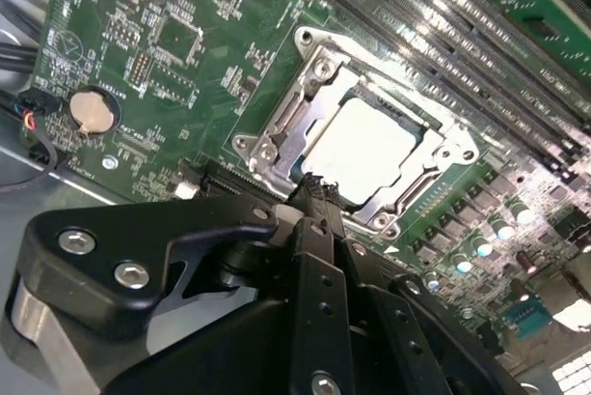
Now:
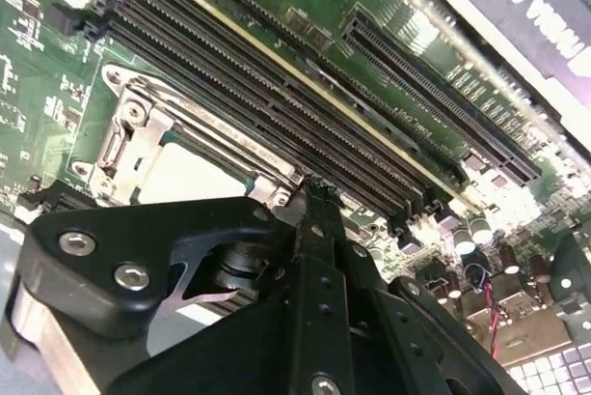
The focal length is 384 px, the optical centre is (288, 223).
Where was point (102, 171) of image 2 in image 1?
[270, 139]
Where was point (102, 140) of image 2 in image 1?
[274, 107]
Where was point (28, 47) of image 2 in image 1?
[226, 17]
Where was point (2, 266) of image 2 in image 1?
hidden
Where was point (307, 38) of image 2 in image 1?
out of view
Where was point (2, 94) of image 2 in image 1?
[183, 68]
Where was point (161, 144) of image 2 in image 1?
[341, 102]
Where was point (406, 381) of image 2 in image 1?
on the gripper
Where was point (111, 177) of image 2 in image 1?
[277, 145]
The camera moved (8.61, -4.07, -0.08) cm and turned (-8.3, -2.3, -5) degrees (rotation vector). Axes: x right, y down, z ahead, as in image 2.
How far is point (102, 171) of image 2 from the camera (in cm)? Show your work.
Same point in image 1: (270, 139)
Lens distortion: small
With the camera's turn undone = (270, 139) rotated by (8.3, 2.3, 5) degrees = (295, 78)
Parallax in x = 295 − 102 = 193 px
Pixels from centre = 295 − 288 = 7 px
Depth = (focal length × move right − pixels from centre × move ahead) ÷ parallax = (384 × 8.61 − 7 × (-0.08)) ÷ 193 = (3306.24 − (-0.56)) ÷ 193 = 3306.8 ÷ 193 = 17.1 cm
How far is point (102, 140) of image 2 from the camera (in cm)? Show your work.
Same point in image 1: (274, 107)
Lens distortion: small
With the camera's turn undone = (274, 107) rotated by (8.3, 2.3, 5) degrees = (302, 43)
Parallax in x = 302 − 102 = 200 px
Pixels from centre = 302 − 288 = 14 px
Depth = (focal length × move right − pixels from centre × move ahead) ÷ parallax = (384 × 8.61 − 14 × (-0.08)) ÷ 200 = (3306.24 − (-1.12)) ÷ 200 = 3307.36 ÷ 200 = 16.5 cm
